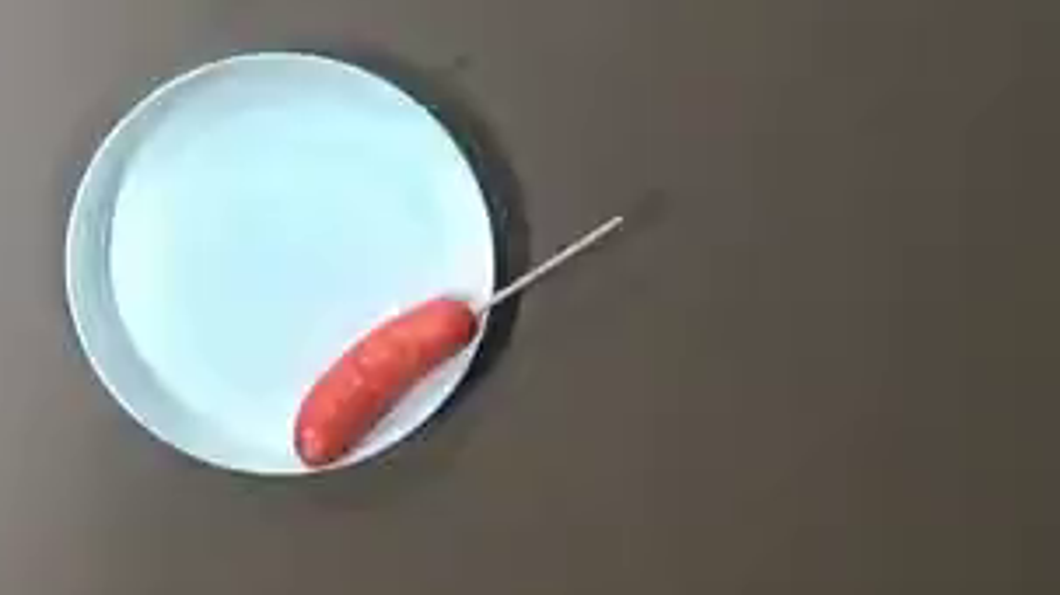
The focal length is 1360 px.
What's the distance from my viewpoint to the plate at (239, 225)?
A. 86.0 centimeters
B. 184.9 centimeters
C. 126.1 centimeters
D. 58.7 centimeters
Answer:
D
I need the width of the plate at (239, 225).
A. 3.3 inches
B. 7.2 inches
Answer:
B
